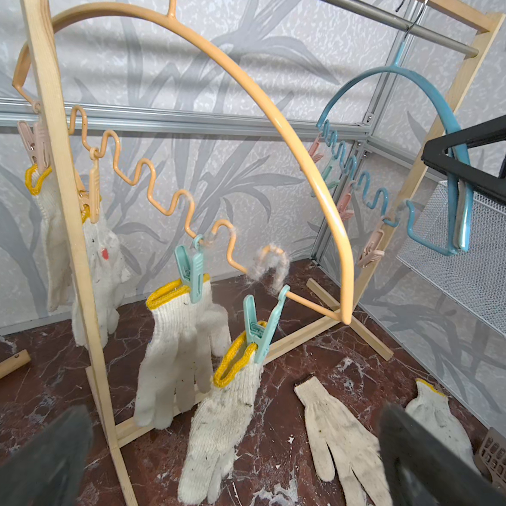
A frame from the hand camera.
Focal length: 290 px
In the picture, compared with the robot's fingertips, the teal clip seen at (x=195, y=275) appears higher.
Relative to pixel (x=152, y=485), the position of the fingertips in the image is higher.
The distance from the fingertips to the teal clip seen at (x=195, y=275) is 7.0 in.
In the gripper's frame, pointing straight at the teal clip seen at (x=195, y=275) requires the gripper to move down.
